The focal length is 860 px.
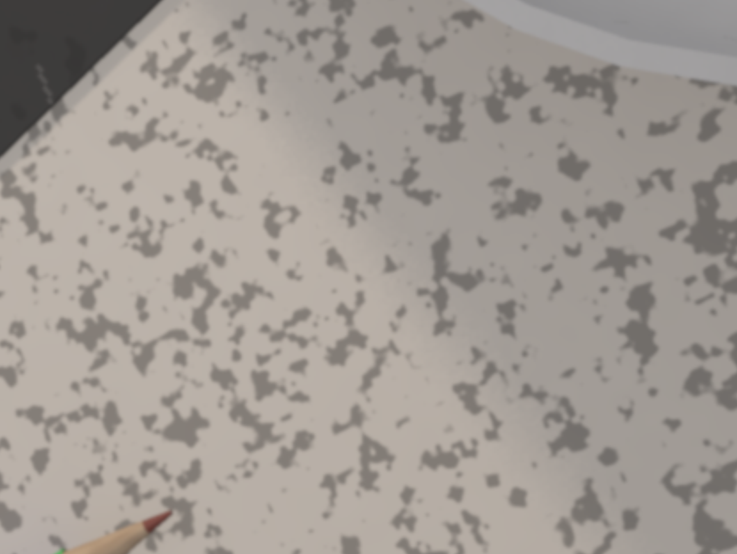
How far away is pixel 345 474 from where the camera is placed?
0.440 feet

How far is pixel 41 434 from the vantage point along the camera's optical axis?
140mm

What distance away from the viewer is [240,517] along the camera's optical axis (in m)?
0.136

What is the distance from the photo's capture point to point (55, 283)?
14.1cm

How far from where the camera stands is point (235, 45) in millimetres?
139

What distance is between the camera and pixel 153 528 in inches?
5.21

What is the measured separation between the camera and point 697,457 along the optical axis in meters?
0.128

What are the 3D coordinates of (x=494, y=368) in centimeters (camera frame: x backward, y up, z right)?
(-13.2, -1.4, 1.9)

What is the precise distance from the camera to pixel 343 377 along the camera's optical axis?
0.442 feet

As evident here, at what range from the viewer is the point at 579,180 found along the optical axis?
0.432 feet

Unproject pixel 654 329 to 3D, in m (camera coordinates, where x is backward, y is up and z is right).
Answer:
(-0.129, -0.008, 0.042)
